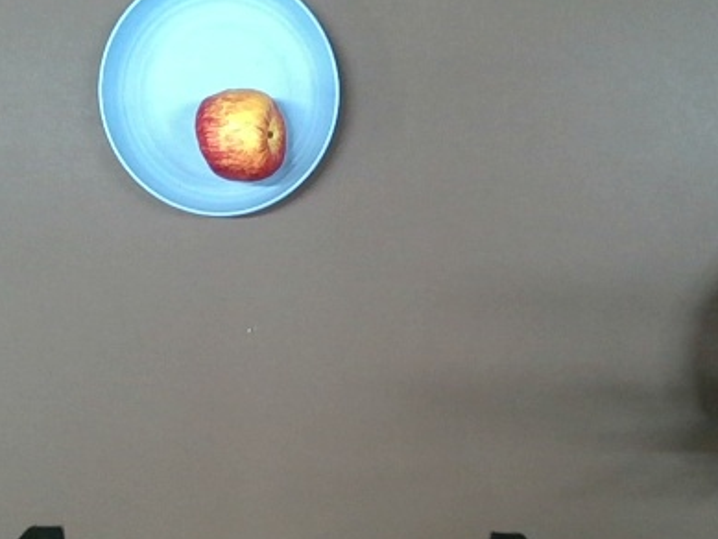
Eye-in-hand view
- From this vantage point, how far off is the point at [397, 133], in mm? Answer in a sentence.
- The depth is 619 millimeters.
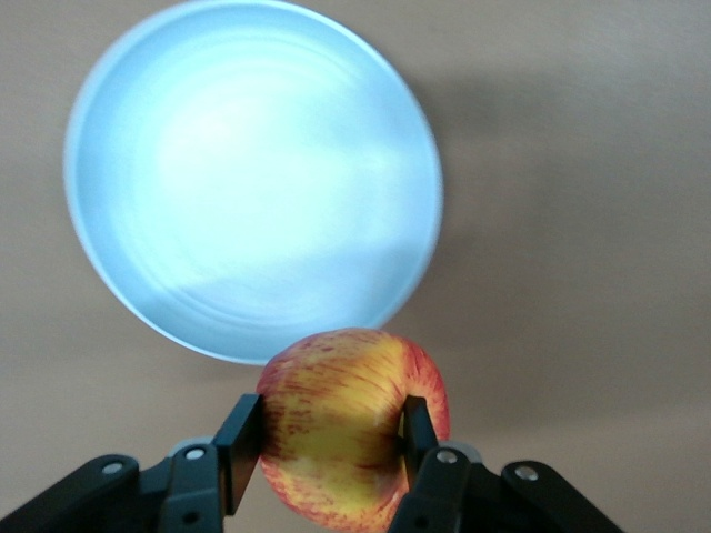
- From this vantage point, how far off is the point at [618, 143], in mm? Answer in a sentence.
- The depth is 257 millimeters.
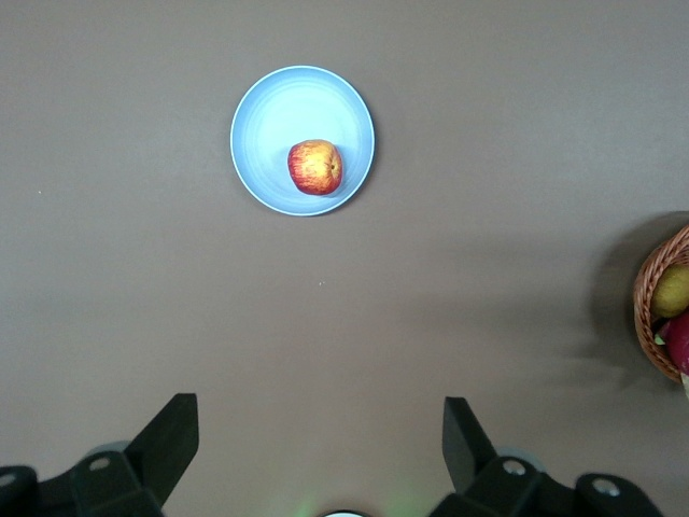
- From this vantage point, how far off is the point at [359, 266], in mm? Answer in a sentence.
- The depth is 618 millimeters.
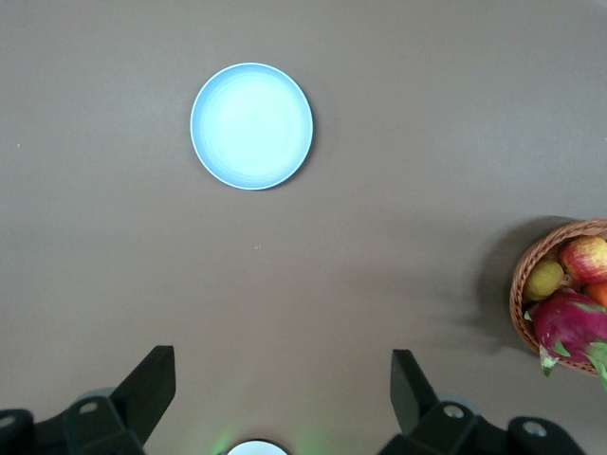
- From this vantage point, how far off is the point at [432, 87], in mm? Answer in a sentence.
- The depth is 591 millimeters.
